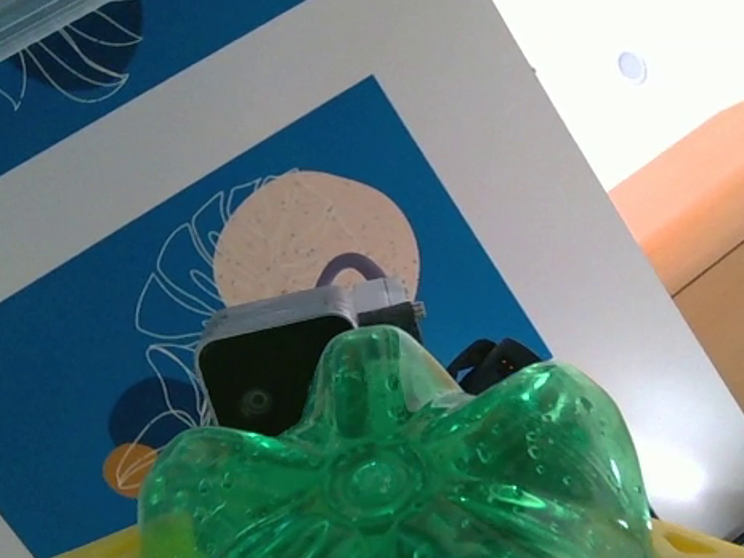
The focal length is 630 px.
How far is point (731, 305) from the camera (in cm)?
105.0
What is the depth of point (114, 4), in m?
0.677
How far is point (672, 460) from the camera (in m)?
0.839
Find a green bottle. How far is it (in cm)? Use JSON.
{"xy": [432, 545], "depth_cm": 7.0}
